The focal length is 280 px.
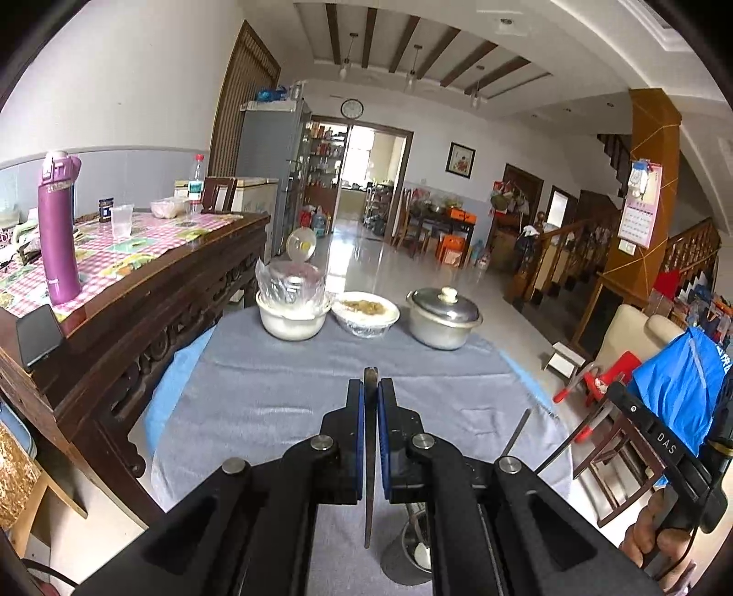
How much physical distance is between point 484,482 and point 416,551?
220mm

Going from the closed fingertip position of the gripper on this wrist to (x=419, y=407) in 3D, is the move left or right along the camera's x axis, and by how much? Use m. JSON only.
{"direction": "right", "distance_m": 0.105}

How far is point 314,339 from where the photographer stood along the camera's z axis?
0.667 meters

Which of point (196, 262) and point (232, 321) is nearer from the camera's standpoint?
point (196, 262)

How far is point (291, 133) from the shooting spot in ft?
7.951

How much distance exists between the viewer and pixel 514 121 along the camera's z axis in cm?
374.7

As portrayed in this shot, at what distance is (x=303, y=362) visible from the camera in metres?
0.581

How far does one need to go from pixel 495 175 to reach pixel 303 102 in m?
3.629

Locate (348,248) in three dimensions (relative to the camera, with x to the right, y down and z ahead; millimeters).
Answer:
(-252, -965, 3991)

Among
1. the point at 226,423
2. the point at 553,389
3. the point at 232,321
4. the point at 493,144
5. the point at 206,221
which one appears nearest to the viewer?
the point at 226,423

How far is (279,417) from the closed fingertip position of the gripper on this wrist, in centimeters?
36.3

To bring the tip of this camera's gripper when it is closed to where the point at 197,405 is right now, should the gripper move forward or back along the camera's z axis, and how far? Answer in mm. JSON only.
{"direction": "forward", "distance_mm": 272}

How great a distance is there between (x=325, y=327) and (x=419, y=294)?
0.267 meters

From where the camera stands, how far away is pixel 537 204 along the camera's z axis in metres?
4.543

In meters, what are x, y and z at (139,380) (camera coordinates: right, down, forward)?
(-0.404, 0.116, 0.369)

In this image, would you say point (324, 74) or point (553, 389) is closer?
point (553, 389)

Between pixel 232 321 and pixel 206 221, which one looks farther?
pixel 206 221

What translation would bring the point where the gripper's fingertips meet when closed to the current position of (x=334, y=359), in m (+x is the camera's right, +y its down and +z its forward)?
(-0.069, 0.062, 0.482)

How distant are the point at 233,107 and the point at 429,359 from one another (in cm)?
297.9

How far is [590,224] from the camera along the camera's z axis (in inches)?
105.40

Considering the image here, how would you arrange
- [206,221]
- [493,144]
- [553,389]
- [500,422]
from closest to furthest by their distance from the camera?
[500,422]
[206,221]
[553,389]
[493,144]

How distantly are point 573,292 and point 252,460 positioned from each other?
12.099ft

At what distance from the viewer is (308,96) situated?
355.9 centimetres

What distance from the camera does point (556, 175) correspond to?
4216 mm

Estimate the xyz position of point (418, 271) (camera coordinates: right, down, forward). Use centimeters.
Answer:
(67.2, -56.4, 358.9)

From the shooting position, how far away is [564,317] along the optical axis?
247.7 centimetres

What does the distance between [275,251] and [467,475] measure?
10.200ft
